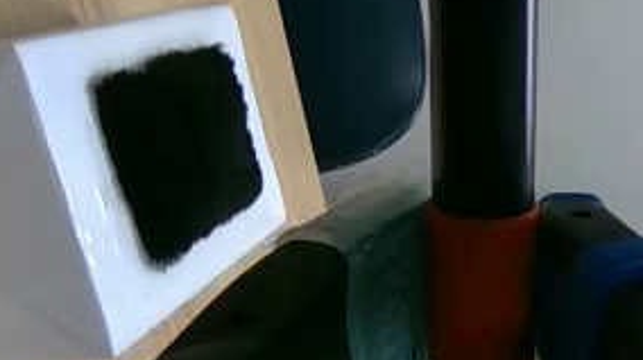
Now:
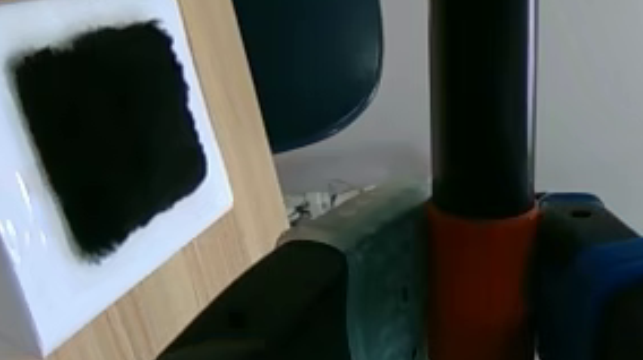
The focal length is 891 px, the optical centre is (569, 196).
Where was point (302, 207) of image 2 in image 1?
hidden
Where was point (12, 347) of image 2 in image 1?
[86, 348]
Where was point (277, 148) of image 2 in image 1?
[323, 167]
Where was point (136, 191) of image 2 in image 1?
[199, 204]
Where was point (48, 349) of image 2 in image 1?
[118, 351]
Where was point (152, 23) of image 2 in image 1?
[216, 47]
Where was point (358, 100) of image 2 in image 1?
[401, 122]
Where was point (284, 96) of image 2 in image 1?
[331, 117]
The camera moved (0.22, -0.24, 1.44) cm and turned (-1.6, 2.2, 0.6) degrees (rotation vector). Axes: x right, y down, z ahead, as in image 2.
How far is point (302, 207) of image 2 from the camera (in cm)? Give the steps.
Same point in image 1: hidden, so can't triangulate
Depth by eye ≈ 194.6 cm
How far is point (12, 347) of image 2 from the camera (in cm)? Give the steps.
Same point in image 1: (86, 348)
Lens distortion: too large to triangulate
Depth by eye ≈ 28.0 cm
